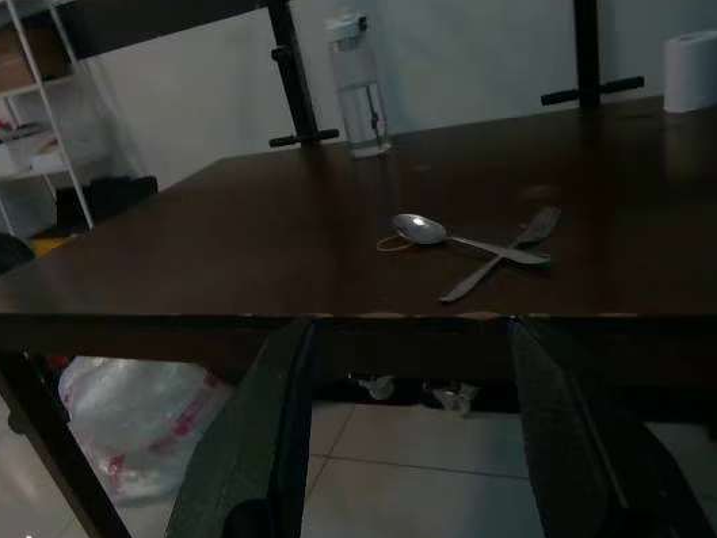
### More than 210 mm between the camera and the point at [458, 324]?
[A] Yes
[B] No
A

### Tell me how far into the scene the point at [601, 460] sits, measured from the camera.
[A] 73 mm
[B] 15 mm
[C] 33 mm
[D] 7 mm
A

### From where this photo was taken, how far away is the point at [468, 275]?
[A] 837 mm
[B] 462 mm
B

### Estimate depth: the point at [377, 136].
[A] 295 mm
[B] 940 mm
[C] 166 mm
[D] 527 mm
B

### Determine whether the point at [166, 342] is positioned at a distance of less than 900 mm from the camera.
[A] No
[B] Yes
B

